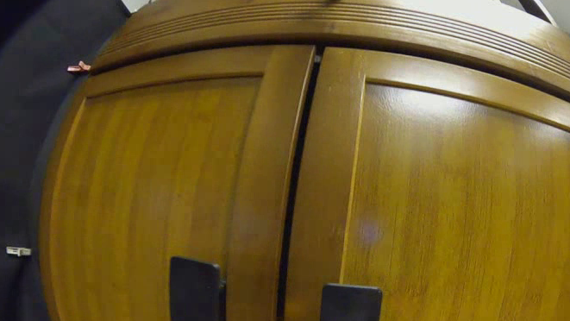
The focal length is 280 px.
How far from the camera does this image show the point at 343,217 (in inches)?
6.07

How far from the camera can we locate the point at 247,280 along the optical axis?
0.159 metres

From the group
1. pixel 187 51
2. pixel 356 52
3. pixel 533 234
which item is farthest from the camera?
pixel 187 51

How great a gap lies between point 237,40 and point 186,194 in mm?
152

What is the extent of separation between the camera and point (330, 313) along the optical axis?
0.381 ft

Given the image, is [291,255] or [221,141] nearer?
[291,255]

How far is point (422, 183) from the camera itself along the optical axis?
0.501 feet

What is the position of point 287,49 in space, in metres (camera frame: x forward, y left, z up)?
(0.209, 0.003, 0.102)

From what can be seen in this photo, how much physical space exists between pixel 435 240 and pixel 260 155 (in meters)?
0.127

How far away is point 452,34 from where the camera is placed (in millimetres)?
189

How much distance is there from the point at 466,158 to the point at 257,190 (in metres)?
0.138

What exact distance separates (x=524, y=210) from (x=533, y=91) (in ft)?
0.387

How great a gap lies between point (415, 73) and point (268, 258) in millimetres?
175

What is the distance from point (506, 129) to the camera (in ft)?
0.494

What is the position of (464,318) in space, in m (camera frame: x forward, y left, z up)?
(0.119, -0.111, -0.111)

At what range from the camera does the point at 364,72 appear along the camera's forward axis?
0.184 m

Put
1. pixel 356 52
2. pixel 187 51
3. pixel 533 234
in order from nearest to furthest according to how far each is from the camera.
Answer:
1. pixel 533 234
2. pixel 356 52
3. pixel 187 51

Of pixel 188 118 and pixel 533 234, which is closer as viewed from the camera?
pixel 533 234

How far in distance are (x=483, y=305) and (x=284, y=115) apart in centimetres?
20.0

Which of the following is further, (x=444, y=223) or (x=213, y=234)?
(x=213, y=234)

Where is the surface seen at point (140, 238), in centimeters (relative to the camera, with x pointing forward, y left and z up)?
(18.3, 11.3, -5.8)

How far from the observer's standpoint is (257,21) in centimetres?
22.6

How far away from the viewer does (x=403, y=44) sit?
191mm
